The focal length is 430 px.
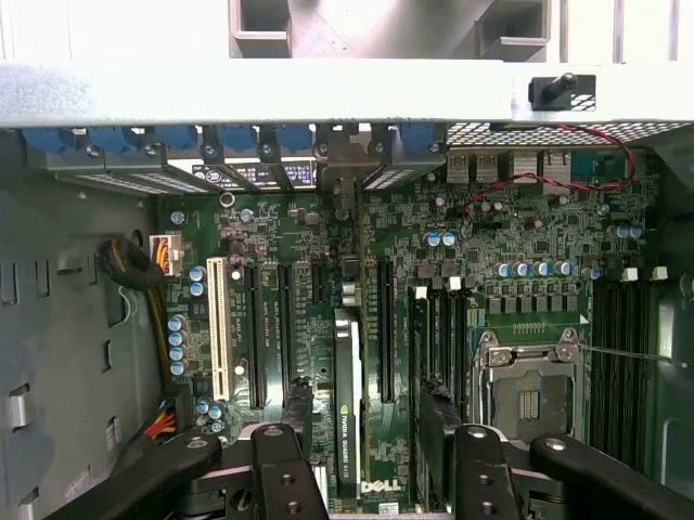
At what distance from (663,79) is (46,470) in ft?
0.797

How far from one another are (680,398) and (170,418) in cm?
31.8

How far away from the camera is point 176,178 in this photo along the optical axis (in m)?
0.186

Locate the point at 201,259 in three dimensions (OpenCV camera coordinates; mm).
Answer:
(-89, -3, 261)

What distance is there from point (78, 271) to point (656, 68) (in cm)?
22.1

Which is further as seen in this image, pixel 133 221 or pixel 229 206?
pixel 229 206

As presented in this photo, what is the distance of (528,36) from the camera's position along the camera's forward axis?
9.82 inches

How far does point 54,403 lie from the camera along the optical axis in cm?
16.4

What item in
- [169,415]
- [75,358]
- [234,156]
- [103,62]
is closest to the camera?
[103,62]

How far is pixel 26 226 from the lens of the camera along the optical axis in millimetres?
150

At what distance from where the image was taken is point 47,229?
0.531 ft

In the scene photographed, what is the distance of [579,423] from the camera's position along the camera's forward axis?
28.5 centimetres

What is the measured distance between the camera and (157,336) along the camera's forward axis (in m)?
0.259

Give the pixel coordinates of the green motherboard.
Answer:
(519, 261)

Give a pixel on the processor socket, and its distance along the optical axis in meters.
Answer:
(526, 395), 0.280 meters

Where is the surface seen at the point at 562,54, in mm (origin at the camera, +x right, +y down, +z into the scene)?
(148, -144, 288)

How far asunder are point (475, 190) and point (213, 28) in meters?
0.195

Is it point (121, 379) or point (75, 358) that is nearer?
point (75, 358)

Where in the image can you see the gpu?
[347, 391]

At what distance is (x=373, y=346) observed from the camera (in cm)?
27.2
